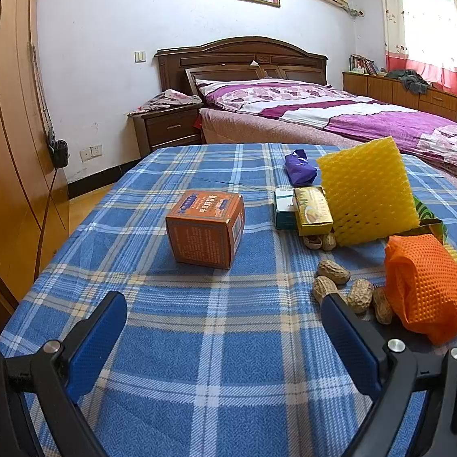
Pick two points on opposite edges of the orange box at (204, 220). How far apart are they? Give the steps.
Actual size ≈ 6.0 cm
Edges: (198, 265), (209, 191)
Size in the image = √((209 − 198)² + (265 − 191)²) = 75 px
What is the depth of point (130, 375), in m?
0.118
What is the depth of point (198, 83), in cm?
171.6
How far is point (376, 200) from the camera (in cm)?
17.0
